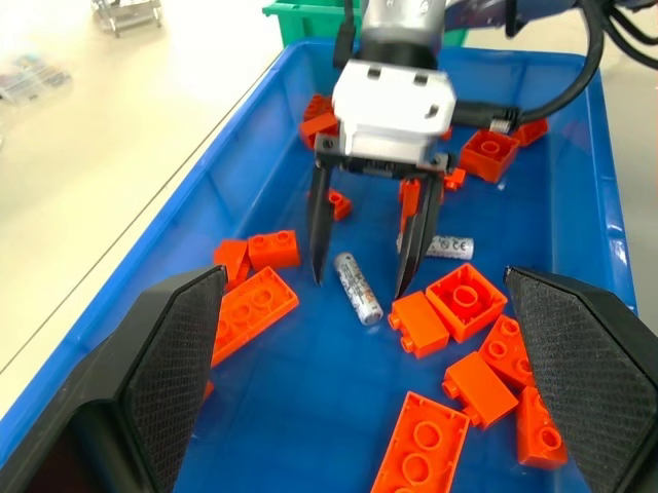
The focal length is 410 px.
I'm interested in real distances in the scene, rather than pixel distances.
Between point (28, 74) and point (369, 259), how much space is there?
438 mm

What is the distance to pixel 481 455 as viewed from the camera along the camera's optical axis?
0.604ft

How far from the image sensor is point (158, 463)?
65mm

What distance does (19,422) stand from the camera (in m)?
0.158

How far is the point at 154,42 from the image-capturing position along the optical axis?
0.508 meters

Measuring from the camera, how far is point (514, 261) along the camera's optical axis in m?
0.246

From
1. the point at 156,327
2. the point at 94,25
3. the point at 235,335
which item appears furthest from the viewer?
the point at 94,25

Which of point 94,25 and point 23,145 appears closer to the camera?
point 23,145

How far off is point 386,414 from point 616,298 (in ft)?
0.486

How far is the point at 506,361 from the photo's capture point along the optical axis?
0.197 metres

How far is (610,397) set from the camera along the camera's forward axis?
65 mm

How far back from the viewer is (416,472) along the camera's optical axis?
166 millimetres

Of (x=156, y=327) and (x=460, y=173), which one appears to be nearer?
(x=156, y=327)

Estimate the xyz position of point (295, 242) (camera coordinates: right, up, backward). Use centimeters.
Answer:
(-2.0, 0.4, -25.0)

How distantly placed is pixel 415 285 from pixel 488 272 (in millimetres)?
45

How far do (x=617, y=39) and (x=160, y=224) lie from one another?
307 mm

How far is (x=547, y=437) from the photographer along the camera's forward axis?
167 mm

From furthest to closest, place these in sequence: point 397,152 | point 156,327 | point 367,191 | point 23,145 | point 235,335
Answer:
point 23,145 > point 367,191 > point 235,335 > point 397,152 > point 156,327

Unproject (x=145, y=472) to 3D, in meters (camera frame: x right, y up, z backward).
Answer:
(-0.028, -0.035, -0.062)

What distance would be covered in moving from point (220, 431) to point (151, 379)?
0.161 metres

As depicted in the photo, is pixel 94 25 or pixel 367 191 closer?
pixel 367 191

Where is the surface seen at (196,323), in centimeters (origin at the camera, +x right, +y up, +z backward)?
(-2.6, -1.5, -8.1)

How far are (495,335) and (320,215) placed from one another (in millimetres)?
115
